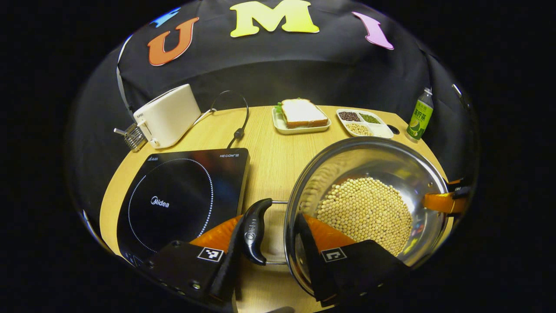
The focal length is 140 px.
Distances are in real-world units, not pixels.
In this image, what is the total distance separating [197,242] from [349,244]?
0.383 feet

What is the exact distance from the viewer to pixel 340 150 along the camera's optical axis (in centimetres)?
17.4

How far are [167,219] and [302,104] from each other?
421 mm

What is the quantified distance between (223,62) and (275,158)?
47.9cm

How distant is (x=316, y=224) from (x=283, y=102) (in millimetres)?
365

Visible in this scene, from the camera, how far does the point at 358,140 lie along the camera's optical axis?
177mm

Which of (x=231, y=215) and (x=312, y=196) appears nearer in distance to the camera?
(x=231, y=215)

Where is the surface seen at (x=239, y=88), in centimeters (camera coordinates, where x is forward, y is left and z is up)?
(47.4, 14.6, 32.0)

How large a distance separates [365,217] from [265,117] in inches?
14.98

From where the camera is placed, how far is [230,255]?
6.8cm

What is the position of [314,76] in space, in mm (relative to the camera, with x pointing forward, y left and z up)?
(436, -145, 363)

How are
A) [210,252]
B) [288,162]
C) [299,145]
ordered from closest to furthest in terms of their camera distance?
1. [210,252]
2. [288,162]
3. [299,145]

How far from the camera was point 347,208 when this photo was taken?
0.568 feet

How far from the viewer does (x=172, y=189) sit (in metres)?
0.17

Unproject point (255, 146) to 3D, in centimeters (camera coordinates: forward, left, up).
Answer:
(30.3, 4.7, 3.1)

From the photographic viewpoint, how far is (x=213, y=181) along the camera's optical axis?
0.588 feet

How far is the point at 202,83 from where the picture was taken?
1.429 ft

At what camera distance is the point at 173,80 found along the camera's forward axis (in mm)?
388

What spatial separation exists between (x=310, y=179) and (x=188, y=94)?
47.4 cm

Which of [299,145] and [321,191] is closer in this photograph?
[321,191]

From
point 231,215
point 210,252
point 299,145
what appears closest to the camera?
point 210,252

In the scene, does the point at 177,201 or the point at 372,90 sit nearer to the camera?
the point at 177,201

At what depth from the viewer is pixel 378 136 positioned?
267 mm
